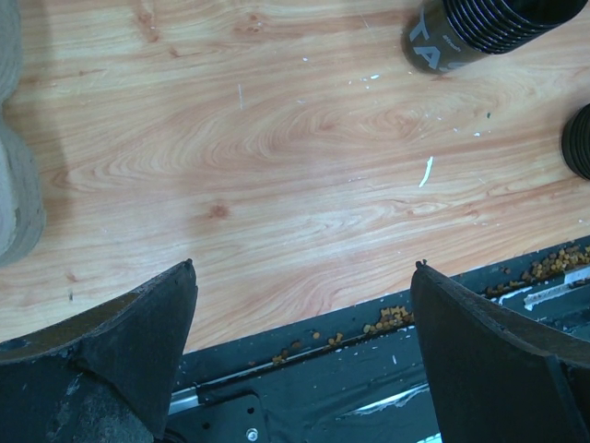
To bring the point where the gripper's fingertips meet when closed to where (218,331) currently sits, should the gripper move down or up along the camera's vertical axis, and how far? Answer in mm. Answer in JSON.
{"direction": "down", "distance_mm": 80}

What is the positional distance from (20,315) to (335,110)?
1.052ft

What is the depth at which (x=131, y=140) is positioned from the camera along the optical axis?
340mm

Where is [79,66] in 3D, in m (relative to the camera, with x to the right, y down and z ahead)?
(-0.177, -0.127, 0.331)

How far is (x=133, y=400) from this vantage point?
9.4 cm

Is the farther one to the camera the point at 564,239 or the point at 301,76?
the point at 564,239

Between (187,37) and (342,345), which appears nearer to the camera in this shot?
(187,37)

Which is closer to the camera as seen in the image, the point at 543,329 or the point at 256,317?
the point at 543,329

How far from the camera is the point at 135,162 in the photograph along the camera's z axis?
0.341m

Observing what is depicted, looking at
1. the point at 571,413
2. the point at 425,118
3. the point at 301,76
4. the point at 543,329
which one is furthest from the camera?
the point at 425,118

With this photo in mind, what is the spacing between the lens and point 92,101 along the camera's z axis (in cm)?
33.4

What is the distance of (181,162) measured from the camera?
34.9 cm

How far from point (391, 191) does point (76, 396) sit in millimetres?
352

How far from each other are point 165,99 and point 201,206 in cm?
9.7

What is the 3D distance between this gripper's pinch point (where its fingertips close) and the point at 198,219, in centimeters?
22.2

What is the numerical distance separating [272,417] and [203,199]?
0.685 feet

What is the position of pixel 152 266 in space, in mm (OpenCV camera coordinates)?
(-122, 38, 345)

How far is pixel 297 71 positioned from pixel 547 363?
1.140 ft

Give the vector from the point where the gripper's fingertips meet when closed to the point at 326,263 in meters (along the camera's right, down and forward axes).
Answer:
(0.027, 0.021, 0.228)

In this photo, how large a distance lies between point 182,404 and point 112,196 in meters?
0.190

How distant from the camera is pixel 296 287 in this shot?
0.371m

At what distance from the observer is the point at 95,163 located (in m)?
0.334

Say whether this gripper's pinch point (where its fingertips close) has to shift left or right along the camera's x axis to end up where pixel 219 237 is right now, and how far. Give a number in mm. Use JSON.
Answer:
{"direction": "left", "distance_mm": 70}

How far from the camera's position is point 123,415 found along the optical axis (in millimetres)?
89

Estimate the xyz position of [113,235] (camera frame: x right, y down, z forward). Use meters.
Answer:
(-0.152, 0.012, 0.338)

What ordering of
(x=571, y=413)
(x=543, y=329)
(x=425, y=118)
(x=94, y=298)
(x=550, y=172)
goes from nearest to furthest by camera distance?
(x=571, y=413) → (x=543, y=329) → (x=94, y=298) → (x=425, y=118) → (x=550, y=172)

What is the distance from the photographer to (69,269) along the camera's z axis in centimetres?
33.1
